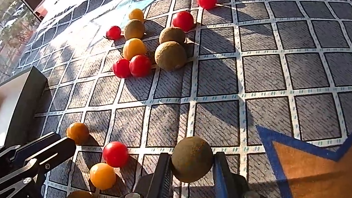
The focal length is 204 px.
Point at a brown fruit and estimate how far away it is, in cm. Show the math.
Pixel: (192, 158)
Edge pixels: (191, 136), (193, 181)
Apparent size = √((193 − 191)² + (181 − 136)²) = 45 px
Real size ≈ 2.6 cm
Depth = focal length × real size / apparent size = 204 × 2.6 / 45 = 11.8 cm
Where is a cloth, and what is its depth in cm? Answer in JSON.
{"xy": [311, 80], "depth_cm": 14.4}
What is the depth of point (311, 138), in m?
0.125
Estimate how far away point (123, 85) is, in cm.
19.9
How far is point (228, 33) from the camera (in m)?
0.191
